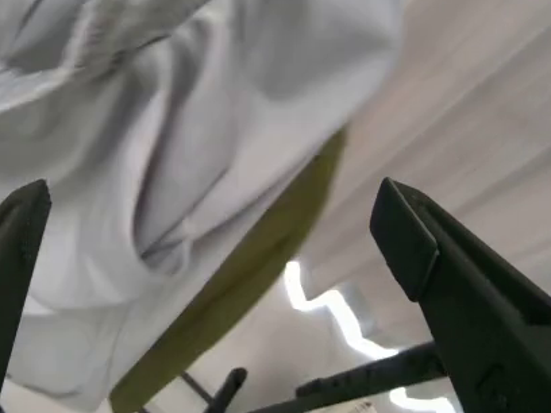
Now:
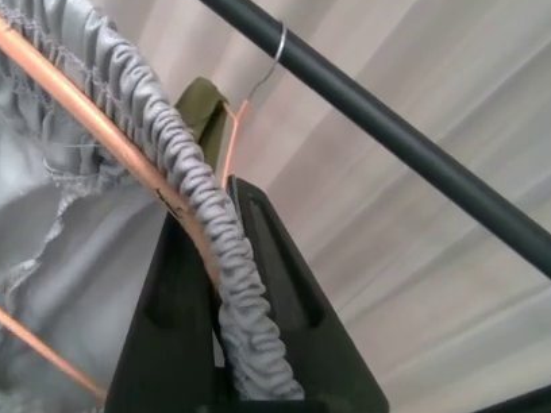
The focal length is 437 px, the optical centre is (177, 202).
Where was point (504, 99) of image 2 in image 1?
out of view
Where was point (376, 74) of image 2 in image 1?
out of view
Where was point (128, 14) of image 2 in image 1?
out of view
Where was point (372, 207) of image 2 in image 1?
[463, 99]
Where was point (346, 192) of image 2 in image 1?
[435, 83]
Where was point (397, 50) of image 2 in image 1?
out of view
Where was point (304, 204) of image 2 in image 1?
[384, 100]
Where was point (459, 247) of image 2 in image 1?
out of view
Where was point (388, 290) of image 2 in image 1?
[471, 193]
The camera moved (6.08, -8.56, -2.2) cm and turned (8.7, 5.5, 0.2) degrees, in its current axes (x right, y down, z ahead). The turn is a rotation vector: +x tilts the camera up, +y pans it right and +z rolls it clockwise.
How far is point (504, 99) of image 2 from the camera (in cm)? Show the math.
Same point in image 1: out of view, so can't triangulate
Depth by eye ≈ 76.5 cm
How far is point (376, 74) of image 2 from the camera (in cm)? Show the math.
Same point in image 1: out of view, so can't triangulate
Depth by eye ≈ 88.0 cm
